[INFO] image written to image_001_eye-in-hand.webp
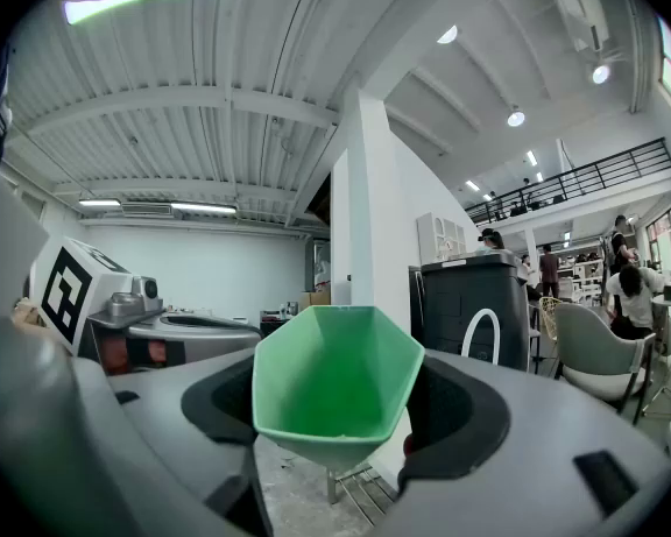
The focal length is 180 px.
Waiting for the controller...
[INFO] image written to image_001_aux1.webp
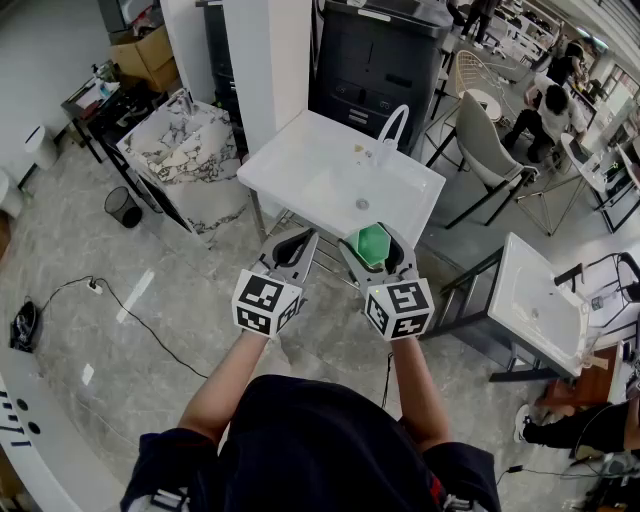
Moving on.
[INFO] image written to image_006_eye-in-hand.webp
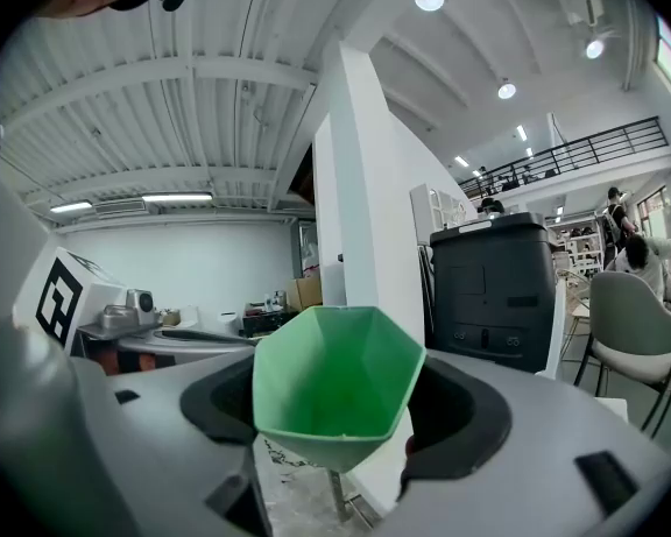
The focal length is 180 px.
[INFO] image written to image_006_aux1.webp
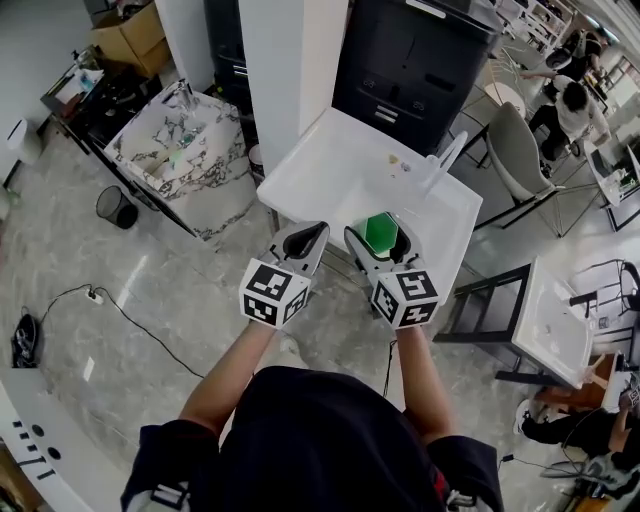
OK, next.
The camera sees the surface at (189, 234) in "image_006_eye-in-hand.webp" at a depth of three hundred seventeen centimetres.
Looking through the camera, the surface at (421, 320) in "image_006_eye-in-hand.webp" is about sixty-six centimetres away.
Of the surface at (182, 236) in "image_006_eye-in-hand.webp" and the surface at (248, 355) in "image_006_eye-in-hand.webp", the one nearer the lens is the surface at (248, 355) in "image_006_eye-in-hand.webp".
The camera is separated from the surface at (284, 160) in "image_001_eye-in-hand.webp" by two hundred fifteen centimetres.
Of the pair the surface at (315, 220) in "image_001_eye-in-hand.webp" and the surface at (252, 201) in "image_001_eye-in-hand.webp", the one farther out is the surface at (315, 220) in "image_001_eye-in-hand.webp".
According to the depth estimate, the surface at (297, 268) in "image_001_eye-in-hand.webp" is four hundred twenty-eight centimetres from the camera.
